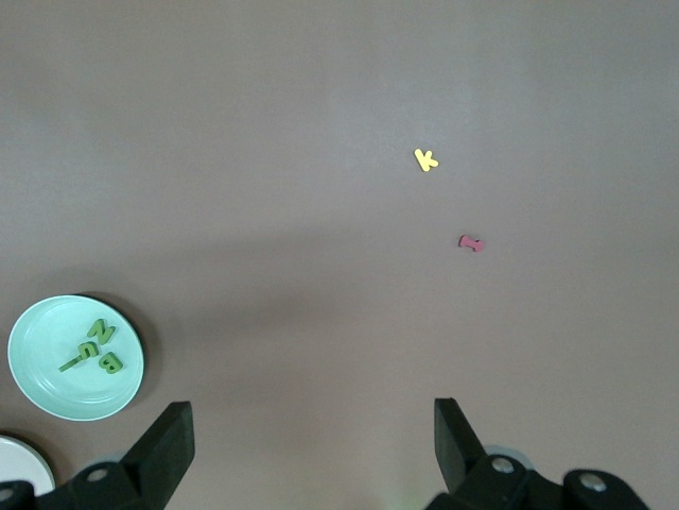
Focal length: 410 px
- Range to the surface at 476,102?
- Its depth is about 56.5 centimetres.
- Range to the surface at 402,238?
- Its depth is about 59.9 centimetres.
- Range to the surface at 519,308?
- Its depth is about 61.9 centimetres.
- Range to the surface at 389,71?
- Its depth is about 55.8 centimetres.
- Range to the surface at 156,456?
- Its depth is about 11.9 centimetres.
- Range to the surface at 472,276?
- Its depth is about 61.0 centimetres.
